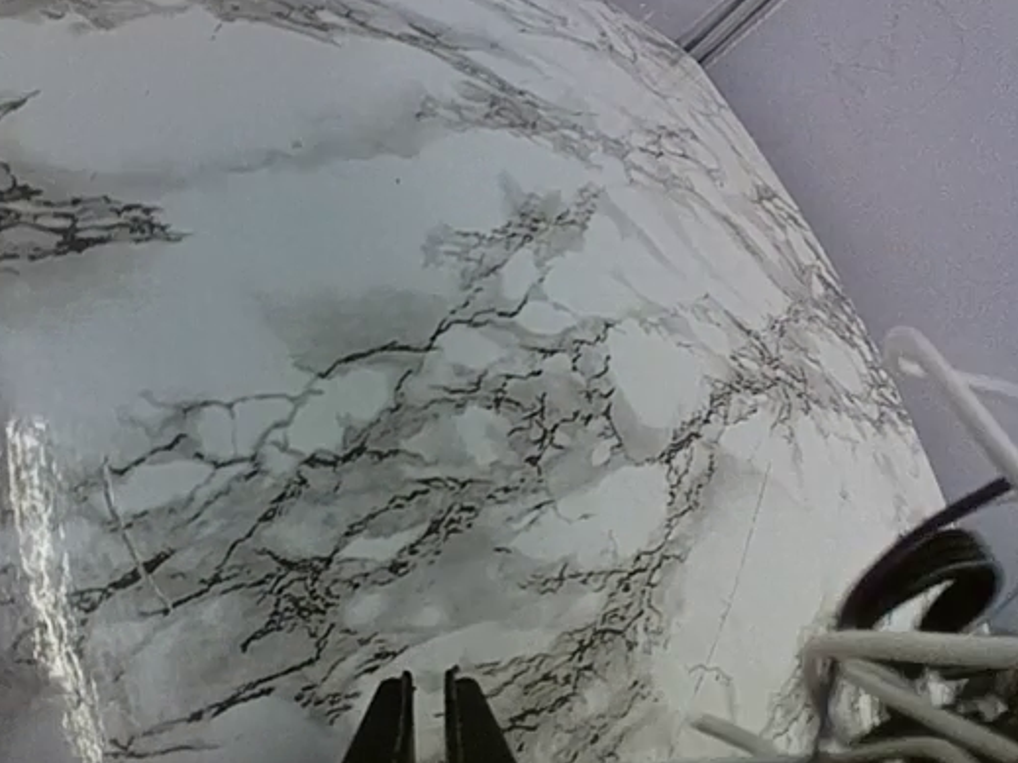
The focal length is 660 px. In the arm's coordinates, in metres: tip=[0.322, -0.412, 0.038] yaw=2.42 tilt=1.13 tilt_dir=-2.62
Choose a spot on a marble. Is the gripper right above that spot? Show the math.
Marble: pixel (305, 310)
Going straight down, the gripper lands at: (346, 715)
Error right in the image: about -0.016 m
Error up in the image: about 0.090 m
Image right, in the arm's axes = (cos(yaw), sin(yaw)) = (cos(2.42), sin(2.42)) = (-0.751, 0.661)
Image up, in the arm's axes = (-sin(yaw), cos(yaw)) = (-0.661, -0.751)
Move = error right * image right + error up * image up = -0.016 * (-0.751, 0.661) + 0.090 * (-0.661, -0.751) = (-0.047, -0.078) m
Goal = tip + move = (0.322, -0.412) + (-0.047, -0.078) = (0.275, -0.490) m
Length of the move = sqrt((-0.047)^2 + (-0.078)^2) = 0.091 m
Lined up (within 0.02 m)? 0.091 >= 0.02, so no
